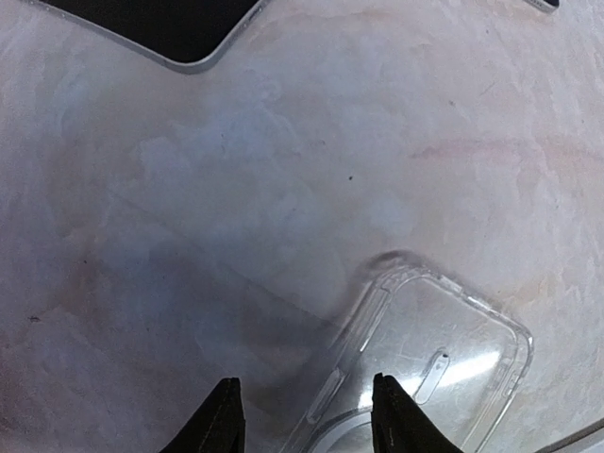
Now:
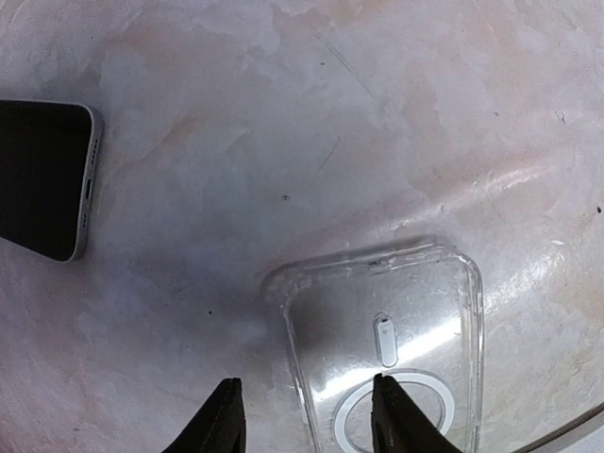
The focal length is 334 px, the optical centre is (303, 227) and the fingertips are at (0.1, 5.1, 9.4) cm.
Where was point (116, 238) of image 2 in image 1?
[263, 67]
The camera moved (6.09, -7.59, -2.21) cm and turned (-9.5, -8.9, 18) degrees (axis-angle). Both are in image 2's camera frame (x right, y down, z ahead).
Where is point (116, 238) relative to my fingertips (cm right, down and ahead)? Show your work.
Match in image 1: (263, 67)
Lens distortion: large, but it mostly cancels out here
With the camera's turn undone = (263, 67) rotated by (9.5, 8.9, -18) degrees = (253, 12)
Shift in y = 12 - 238 = -226 px
Pixels from centre = 12 - 227 = -215 px
Depth = (focal length × move down - pixels from centre × move ahead) / shift = (334 × (-7.59) - (-215) × (-2.21)) / (-226) = (-2535.06 - 475.15) / (-226) = -3010.21 / (-226) = 13.3 cm
Right of the camera ≈ -8.3 cm
Down from the camera ≈ 0.5 cm
Offset = (right, down, depth) - fingertips = (-8.3, 0.5, 13.3) - (0.1, 5.1, 9.4) = (-8.4, -4.6, 3.9) cm
Between the fingers? no
